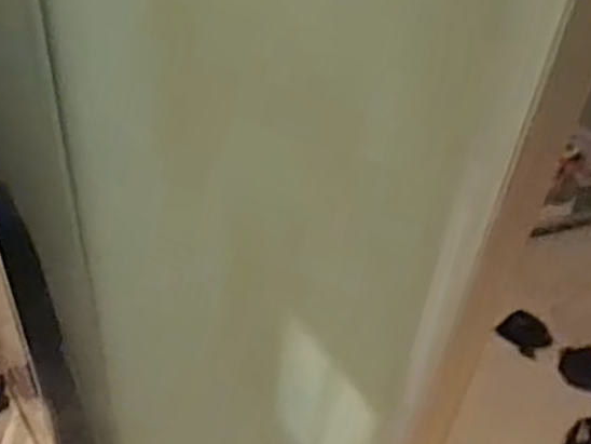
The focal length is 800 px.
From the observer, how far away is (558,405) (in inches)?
66.61

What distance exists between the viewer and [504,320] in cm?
183.6

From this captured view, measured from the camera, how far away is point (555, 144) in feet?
6.354

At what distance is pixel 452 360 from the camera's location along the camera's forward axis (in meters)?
1.733

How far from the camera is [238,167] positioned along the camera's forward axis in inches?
51.09

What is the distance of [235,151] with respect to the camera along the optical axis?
127.3 centimetres

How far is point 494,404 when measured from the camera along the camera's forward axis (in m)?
1.679

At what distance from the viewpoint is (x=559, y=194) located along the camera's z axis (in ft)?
6.532

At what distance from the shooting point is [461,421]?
5.363 feet
